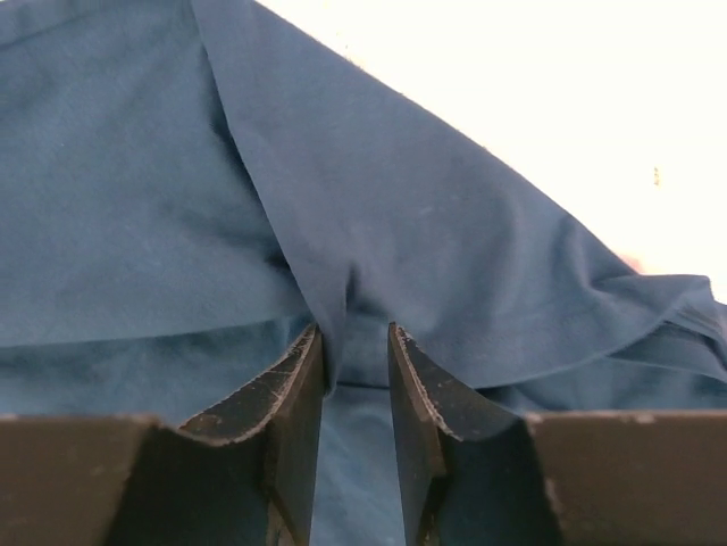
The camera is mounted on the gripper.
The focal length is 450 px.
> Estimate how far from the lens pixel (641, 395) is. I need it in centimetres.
18.6
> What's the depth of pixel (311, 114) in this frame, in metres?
0.173
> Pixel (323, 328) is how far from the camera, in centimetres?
15.9
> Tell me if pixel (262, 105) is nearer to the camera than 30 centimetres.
Yep.
